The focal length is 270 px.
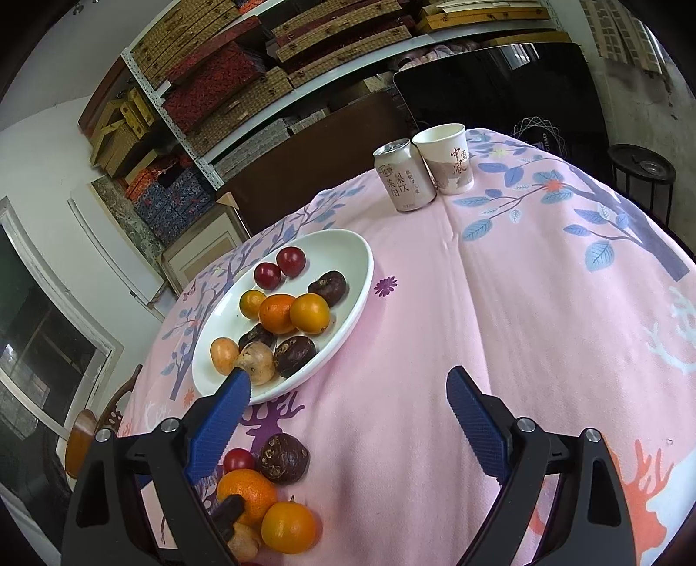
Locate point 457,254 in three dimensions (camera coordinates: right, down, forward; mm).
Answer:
(106, -42, 248)

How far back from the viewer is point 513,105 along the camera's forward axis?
70.4cm

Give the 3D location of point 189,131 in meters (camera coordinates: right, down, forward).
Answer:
(-0.718, -0.743, 0.868)

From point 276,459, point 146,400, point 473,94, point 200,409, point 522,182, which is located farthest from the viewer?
point 473,94

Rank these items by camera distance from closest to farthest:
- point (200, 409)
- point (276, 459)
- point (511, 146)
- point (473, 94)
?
1. point (200, 409)
2. point (276, 459)
3. point (511, 146)
4. point (473, 94)

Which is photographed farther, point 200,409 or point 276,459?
point 276,459

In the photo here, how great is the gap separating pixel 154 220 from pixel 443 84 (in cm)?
165.0

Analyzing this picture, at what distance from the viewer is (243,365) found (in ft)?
0.73

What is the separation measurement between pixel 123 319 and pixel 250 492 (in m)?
1.45

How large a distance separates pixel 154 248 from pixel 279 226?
4.311ft

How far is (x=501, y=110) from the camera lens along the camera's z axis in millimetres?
729

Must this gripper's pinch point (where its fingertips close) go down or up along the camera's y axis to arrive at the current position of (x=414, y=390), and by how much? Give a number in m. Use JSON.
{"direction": "down", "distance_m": 0.030}

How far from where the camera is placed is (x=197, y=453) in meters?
0.06

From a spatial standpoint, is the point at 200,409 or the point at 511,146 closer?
the point at 200,409

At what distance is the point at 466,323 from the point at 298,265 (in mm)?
235

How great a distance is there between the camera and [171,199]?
1191 mm

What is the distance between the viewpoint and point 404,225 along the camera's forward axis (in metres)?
0.33

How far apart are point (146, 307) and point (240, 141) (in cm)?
102.8

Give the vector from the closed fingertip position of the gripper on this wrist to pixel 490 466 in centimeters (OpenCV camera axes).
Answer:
(4.4, 1.8, -6.4)

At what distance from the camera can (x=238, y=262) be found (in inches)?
21.40

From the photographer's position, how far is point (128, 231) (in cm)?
114.7

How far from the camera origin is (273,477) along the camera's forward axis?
15.9cm

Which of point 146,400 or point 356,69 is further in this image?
point 356,69

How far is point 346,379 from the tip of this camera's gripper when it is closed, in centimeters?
9.3

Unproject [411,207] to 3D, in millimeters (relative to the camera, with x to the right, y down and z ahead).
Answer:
(84, -122, 344)

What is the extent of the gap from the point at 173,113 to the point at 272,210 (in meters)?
0.69

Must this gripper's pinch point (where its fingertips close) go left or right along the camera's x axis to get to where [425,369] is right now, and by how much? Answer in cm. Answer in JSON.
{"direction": "right", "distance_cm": 5.4}
